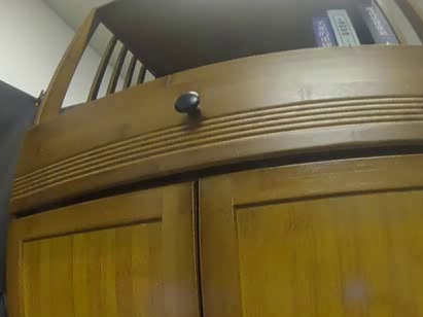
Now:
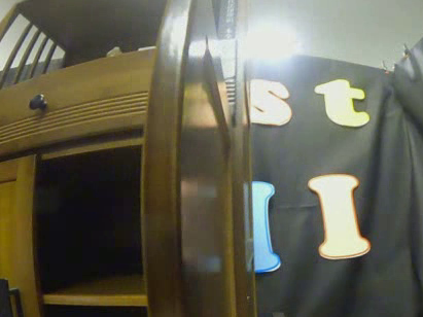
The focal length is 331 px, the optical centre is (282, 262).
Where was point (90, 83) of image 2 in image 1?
[269, 84]
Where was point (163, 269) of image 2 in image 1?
moved
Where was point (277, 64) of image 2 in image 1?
hidden
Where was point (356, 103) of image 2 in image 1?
out of view
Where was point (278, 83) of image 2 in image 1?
hidden
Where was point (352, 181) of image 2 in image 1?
out of view
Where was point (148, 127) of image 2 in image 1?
moved
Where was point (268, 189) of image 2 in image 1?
hidden
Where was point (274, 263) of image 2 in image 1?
hidden
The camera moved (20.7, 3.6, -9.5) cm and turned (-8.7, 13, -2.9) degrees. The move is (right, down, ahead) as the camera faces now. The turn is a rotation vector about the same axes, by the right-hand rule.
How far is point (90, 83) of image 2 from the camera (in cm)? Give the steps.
In image 1: (269, 84)
Lens distortion: too large to triangulate
Estimated depth ≈ 34.2 cm
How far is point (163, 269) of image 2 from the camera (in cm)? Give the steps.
In image 1: it moved, so can't triangulate
Estimated depth ≈ 13.1 cm
